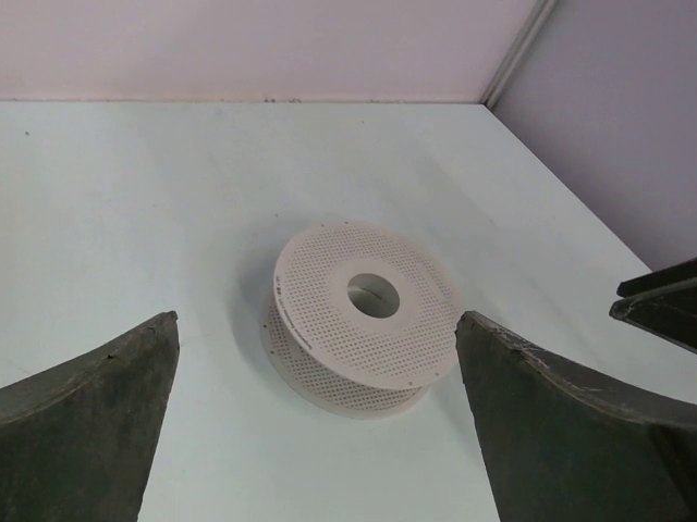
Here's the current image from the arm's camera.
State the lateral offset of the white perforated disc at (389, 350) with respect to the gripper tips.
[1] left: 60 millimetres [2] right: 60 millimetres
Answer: [2] right: 60 millimetres
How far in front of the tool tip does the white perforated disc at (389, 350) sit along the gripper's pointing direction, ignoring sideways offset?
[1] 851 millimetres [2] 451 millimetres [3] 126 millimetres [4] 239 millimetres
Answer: [3] 126 millimetres
